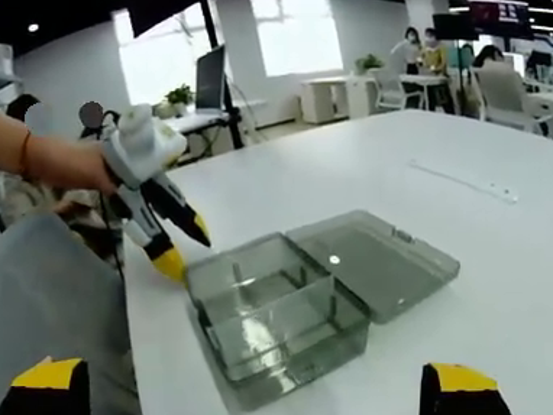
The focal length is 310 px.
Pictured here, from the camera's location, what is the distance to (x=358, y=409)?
180 mm

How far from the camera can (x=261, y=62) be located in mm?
4860

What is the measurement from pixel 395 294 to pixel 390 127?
2.680 ft

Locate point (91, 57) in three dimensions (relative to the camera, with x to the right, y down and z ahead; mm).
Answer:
(-2900, -2510, 3855)

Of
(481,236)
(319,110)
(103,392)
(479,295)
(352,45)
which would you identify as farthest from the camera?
(352,45)

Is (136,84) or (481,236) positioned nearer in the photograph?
(481,236)

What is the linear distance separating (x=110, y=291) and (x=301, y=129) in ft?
15.006

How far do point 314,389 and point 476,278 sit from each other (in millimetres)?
212

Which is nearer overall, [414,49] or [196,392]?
[196,392]

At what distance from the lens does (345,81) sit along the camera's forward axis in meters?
4.042

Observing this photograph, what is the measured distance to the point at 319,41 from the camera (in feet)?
16.719

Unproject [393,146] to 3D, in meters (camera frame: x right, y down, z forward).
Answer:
(0.300, -0.159, 0.740)

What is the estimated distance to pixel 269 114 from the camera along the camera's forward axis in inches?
204.58

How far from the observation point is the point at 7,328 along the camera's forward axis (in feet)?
0.540

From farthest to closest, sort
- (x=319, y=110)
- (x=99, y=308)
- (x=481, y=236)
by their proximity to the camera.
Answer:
(x=319, y=110) > (x=481, y=236) > (x=99, y=308)

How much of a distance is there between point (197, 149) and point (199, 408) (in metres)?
3.690

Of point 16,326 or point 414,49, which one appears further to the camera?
point 414,49

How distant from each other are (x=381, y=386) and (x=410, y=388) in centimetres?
2.3

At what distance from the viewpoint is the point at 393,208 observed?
444mm

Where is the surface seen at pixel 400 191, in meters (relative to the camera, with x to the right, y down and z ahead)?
(0.212, -0.030, 0.495)

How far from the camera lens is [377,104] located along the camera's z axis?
11.860 ft

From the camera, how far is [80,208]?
112.2 centimetres

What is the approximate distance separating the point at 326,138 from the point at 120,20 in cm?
487.8
